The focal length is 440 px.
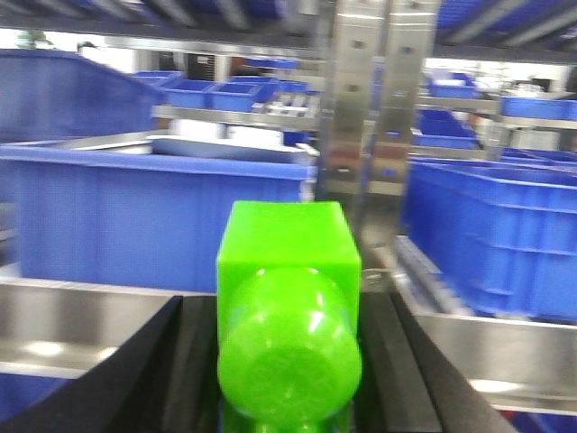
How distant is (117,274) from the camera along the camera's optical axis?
1.675 ft

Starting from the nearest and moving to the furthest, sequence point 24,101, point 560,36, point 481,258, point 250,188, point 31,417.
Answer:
point 31,417, point 250,188, point 481,258, point 24,101, point 560,36

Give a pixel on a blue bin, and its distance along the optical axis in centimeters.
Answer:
(153, 216), 49.2 centimeters

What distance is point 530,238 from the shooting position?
52.5 centimetres

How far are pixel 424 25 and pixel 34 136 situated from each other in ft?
2.20

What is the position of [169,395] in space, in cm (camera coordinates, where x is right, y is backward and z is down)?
(-2.2, -9.0, 3.9)

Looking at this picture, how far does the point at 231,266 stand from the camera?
0.09 m

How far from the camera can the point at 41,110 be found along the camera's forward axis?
0.82 m

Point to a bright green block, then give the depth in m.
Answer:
[288, 298], 0.084 m

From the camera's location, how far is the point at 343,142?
0.56m

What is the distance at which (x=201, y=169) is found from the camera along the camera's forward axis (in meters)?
0.47

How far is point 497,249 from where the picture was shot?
0.53 metres

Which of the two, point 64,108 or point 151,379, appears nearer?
point 151,379

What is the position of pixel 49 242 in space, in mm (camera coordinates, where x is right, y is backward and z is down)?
(-261, -504, 49)

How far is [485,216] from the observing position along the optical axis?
0.53 m

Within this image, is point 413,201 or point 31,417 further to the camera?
point 413,201

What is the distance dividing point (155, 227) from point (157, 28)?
0.94 m

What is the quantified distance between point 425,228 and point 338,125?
29.1 cm

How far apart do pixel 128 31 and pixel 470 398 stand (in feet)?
4.35
